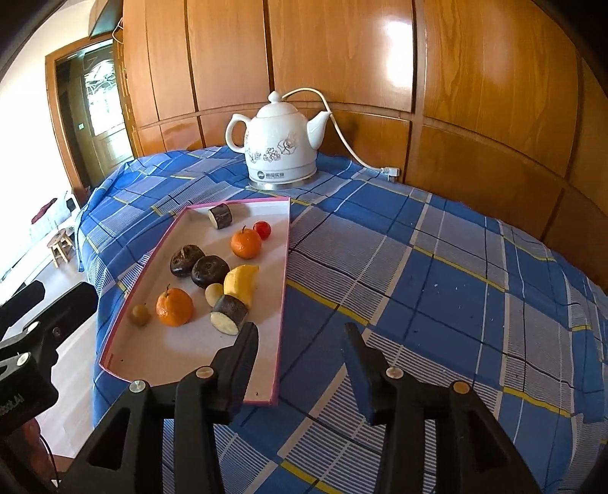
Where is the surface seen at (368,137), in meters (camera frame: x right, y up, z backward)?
(0.160, 0.296, -0.467)

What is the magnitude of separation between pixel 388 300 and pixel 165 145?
4.082 feet

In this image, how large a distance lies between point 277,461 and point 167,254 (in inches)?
11.87

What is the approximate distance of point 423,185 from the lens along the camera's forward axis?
0.462m

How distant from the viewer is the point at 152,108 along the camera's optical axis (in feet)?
2.673

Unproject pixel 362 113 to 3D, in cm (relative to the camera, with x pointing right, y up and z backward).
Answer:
(14.3, 34.6, -43.5)

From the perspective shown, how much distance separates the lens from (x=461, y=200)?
41.9 cm

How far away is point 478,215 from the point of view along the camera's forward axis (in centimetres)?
37.0

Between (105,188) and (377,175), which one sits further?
(105,188)

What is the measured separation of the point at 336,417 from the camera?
0.526 ft

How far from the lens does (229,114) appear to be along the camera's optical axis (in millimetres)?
638

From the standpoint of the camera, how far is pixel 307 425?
156 mm

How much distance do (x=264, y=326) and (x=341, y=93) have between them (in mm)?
516

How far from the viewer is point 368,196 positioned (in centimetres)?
41.3

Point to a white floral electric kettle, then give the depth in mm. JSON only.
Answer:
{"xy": [279, 146], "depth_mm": 388}

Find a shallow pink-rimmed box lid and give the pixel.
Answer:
(279, 289)

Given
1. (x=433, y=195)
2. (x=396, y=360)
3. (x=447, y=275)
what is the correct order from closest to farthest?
(x=396, y=360)
(x=447, y=275)
(x=433, y=195)

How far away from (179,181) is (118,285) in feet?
1.228

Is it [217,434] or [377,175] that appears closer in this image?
[217,434]
